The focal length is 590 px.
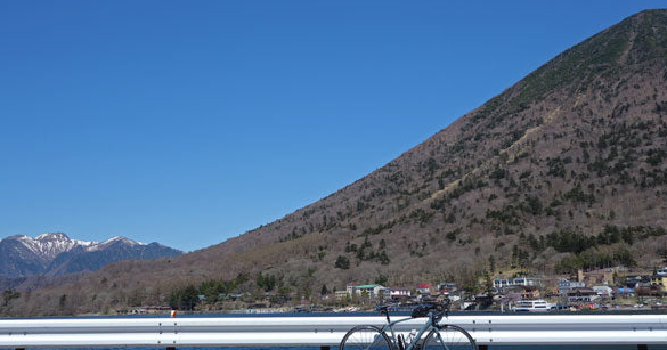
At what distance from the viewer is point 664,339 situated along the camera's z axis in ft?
34.3

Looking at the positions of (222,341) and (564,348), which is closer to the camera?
(222,341)

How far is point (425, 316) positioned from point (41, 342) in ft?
23.3

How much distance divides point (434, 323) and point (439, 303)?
1.15 ft

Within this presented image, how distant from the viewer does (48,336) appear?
11.1 m

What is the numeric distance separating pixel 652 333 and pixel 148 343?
9074 millimetres

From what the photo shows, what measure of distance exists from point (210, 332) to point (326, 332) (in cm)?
215

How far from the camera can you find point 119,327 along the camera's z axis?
1101cm

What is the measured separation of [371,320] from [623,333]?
4506mm

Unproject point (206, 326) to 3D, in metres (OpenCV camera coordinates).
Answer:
(-2.33, 2.79, 10.98)

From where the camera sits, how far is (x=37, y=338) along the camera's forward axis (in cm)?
1109

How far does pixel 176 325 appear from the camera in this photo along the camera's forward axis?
1110cm

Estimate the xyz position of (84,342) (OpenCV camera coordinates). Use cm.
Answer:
(-455, 307, 1096)

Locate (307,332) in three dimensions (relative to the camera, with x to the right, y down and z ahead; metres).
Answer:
(-0.48, 2.86, 10.83)

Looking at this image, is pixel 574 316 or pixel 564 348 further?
pixel 564 348

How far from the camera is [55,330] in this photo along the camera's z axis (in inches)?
438

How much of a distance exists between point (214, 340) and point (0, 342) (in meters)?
4.04

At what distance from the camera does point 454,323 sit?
10759 millimetres

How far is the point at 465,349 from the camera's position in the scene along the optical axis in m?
10.5

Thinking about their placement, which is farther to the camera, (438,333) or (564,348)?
(564,348)

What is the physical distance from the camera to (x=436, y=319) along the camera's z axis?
10614 mm
